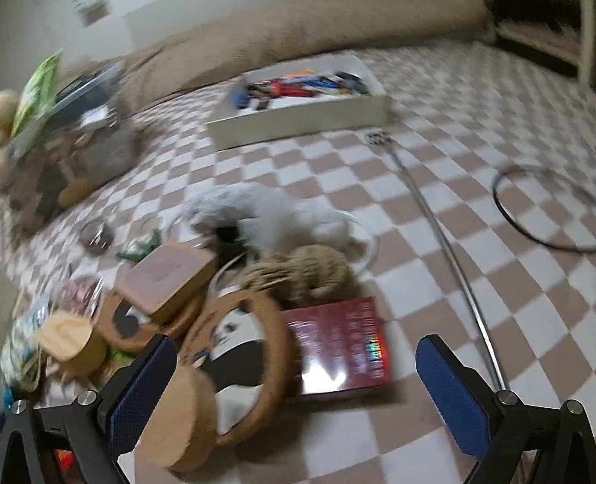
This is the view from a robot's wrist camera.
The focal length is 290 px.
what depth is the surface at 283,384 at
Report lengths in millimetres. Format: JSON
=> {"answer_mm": 122}
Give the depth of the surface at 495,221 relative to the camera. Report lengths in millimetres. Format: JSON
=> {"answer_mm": 211}
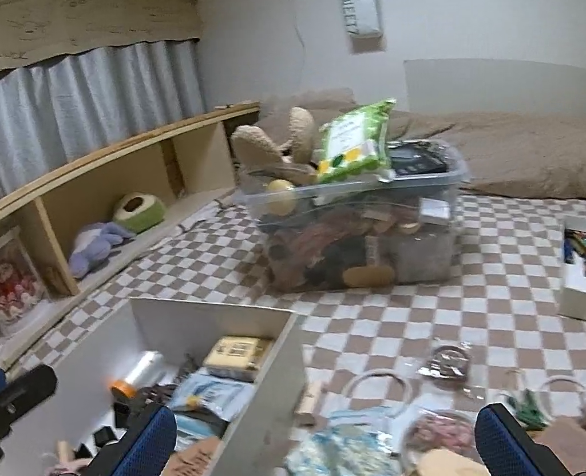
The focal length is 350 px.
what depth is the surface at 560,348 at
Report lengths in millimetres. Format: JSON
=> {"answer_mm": 347}
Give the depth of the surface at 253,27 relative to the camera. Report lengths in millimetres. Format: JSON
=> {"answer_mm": 1301}
